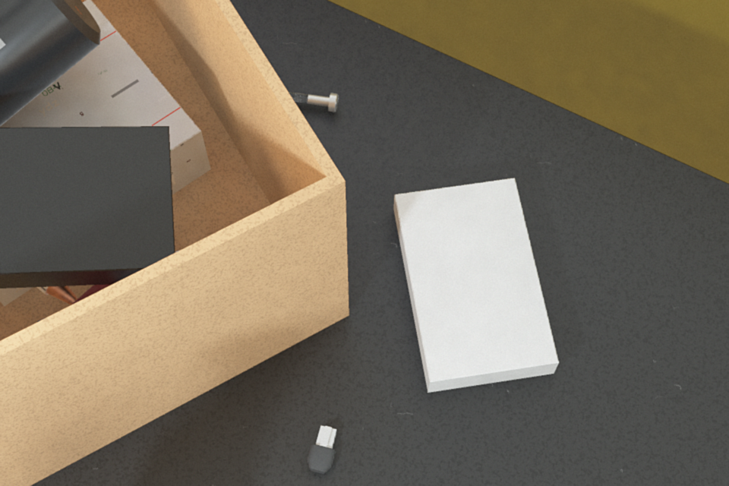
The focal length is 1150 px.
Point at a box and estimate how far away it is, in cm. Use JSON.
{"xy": [474, 285], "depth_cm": 86.4}
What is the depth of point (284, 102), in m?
0.70
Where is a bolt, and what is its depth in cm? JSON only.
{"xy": [317, 100], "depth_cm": 95.0}
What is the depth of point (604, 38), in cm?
125.4
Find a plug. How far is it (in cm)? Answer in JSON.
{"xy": [323, 450], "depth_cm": 82.6}
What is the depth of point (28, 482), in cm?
82.1
